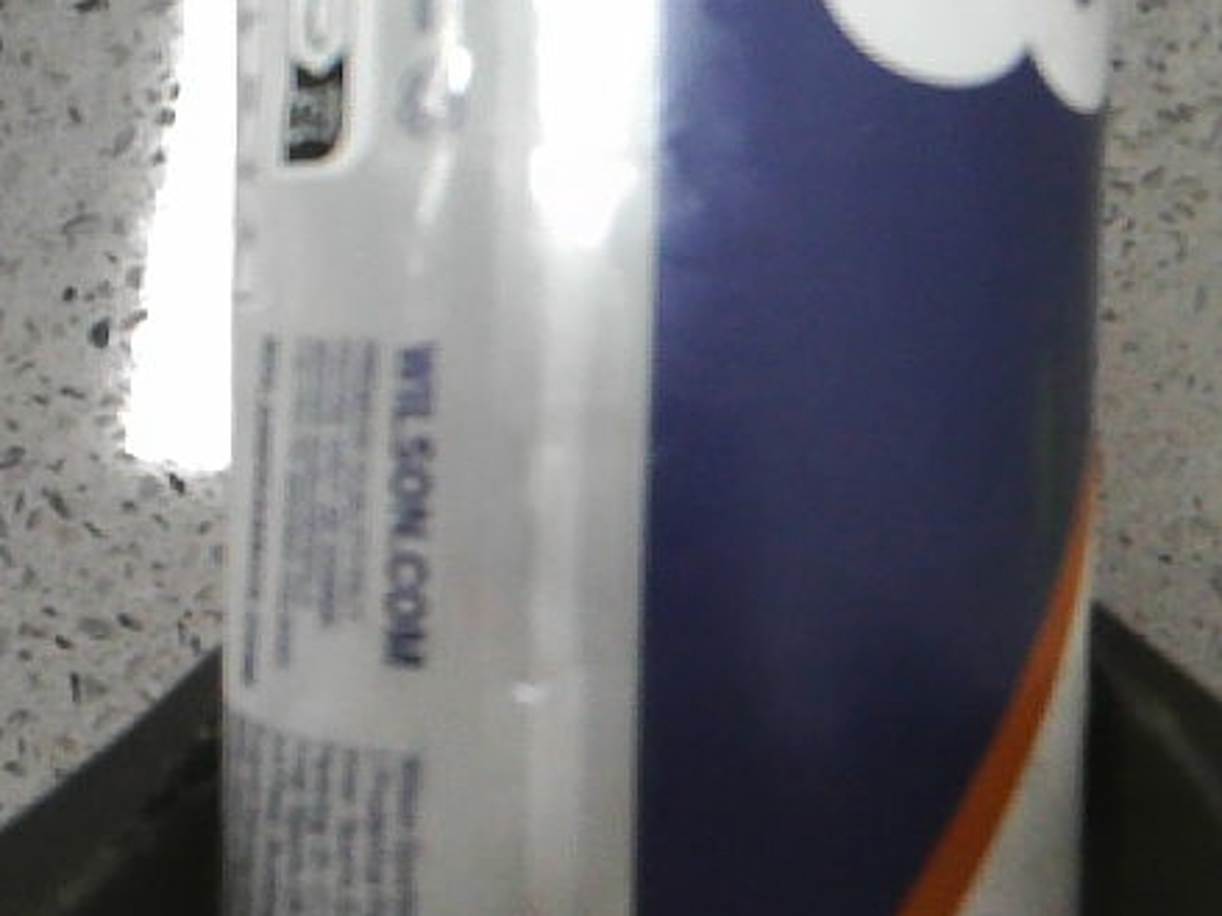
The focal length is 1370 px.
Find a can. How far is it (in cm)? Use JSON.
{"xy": [675, 90], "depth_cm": 7.6}
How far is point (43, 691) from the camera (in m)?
0.15
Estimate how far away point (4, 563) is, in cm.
14.8
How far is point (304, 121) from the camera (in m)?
0.08
